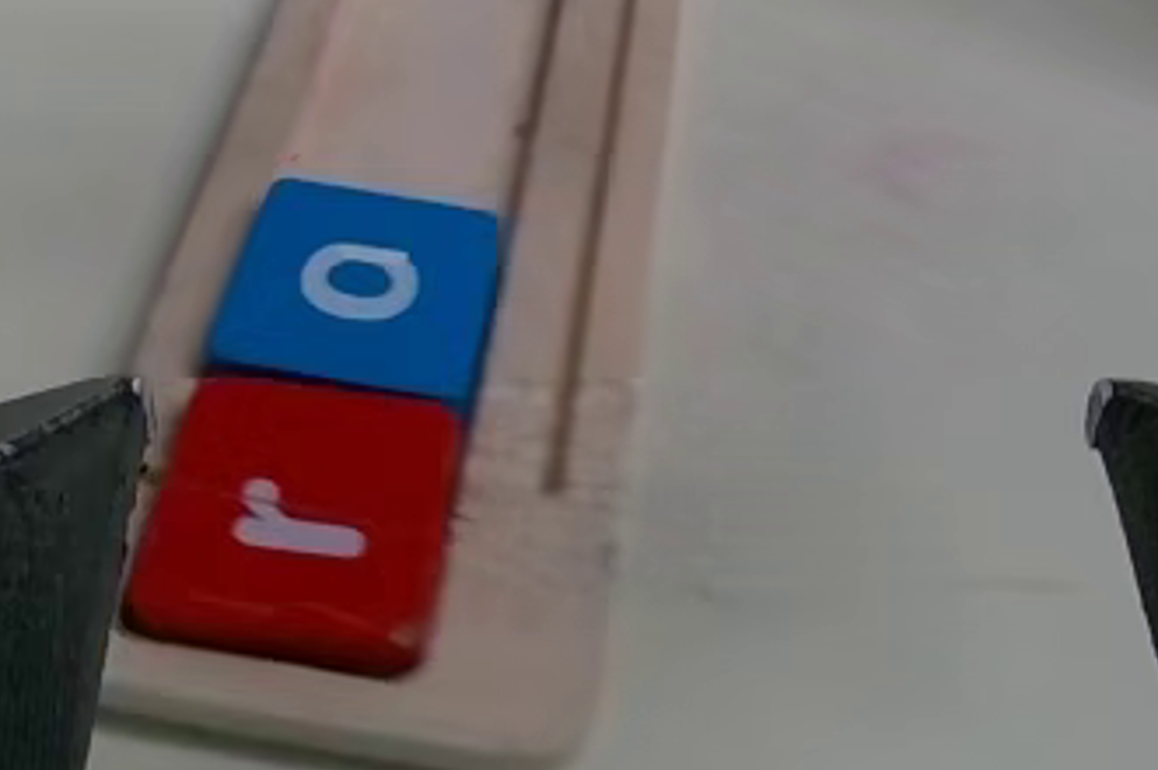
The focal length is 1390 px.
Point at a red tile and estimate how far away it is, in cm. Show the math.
Position in the image: (299, 530)
Edges: (157, 497), (443, 546)
Size in pixels = sqrt((443 - 157)^2 + (546 - 497)^2) = 290 px
Actual size: about 3.1 cm
Distance from the camera = focal length * actual size / size in pixels = 1390 * 3.1 / 290 = 14.9 cm
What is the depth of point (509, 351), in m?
0.173
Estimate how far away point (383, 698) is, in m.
0.141
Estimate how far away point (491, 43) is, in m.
0.213
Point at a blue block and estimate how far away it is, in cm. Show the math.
Position in the image: (362, 288)
Edges: (237, 270), (492, 314)
Size in pixels = sqrt((492 - 237)^2 + (314 - 270)^2) = 259 px
Actual size: about 3.2 cm
Distance from the camera = focal length * actual size / size in pixels = 1390 * 3.2 / 259 = 17.2 cm
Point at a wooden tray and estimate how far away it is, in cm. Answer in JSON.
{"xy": [470, 43], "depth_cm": 21.2}
